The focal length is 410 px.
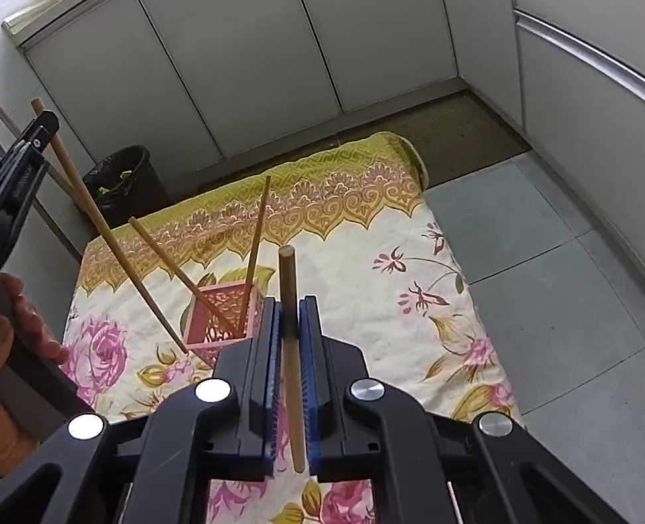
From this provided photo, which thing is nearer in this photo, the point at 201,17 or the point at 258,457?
the point at 258,457

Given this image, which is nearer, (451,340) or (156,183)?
(451,340)

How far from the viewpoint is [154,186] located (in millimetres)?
1032

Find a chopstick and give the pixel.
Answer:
(290, 356)

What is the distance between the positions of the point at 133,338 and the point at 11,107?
774 millimetres

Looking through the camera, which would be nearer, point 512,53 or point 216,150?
point 512,53

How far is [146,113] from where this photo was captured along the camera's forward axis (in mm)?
1074

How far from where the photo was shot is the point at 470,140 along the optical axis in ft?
3.56

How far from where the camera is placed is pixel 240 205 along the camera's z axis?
2.149ft

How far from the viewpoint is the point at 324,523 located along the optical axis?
32.4 centimetres

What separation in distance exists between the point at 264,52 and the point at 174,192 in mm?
559

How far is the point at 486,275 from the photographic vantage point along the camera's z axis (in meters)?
0.80

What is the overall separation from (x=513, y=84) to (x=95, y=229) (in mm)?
1196

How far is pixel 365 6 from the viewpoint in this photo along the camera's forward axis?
964mm

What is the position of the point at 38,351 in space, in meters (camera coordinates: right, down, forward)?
(-0.154, 0.055, 0.183)

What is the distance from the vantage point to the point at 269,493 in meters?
0.36

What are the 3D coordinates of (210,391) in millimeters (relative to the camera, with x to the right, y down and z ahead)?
(-22, 27, 79)

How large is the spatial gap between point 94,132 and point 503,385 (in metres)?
1.25
